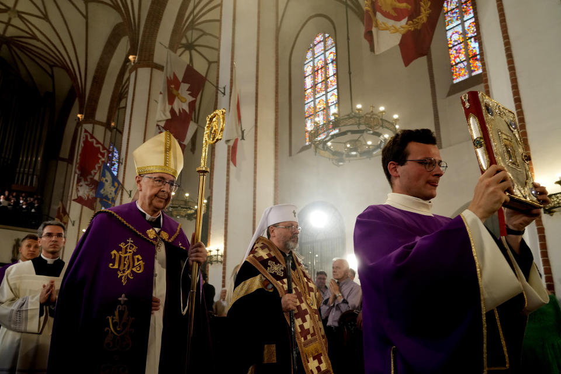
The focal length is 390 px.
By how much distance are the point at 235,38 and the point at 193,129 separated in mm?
2121

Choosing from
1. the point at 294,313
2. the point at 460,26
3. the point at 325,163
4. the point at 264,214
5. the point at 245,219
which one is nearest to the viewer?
the point at 294,313

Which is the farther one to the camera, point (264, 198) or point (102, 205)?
point (102, 205)

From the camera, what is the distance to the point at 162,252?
273 cm

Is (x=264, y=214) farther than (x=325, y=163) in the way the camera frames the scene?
No

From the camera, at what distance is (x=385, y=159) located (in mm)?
1714

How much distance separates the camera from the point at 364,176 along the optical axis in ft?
32.4

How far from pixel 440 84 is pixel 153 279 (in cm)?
853

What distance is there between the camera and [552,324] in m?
3.07

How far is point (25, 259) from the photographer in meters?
4.16

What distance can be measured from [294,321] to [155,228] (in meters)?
1.18

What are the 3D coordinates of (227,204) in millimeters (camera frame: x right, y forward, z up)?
(-1000, 7285, -333)

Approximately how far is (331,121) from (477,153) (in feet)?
22.8

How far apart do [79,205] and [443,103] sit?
1225 centimetres

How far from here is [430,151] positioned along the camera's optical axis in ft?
5.20

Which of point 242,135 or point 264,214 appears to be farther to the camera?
point 242,135

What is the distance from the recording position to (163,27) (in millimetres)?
11430

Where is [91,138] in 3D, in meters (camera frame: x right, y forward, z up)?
(-5.06, 10.44, 1.31)

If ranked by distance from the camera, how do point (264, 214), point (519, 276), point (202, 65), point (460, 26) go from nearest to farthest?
point (519, 276) < point (264, 214) < point (460, 26) < point (202, 65)

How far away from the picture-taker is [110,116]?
50.0 ft

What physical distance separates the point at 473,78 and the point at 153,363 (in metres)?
8.71

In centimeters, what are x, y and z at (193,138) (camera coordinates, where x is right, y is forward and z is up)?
(-372, 1661, 208)

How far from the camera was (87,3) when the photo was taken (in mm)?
13969
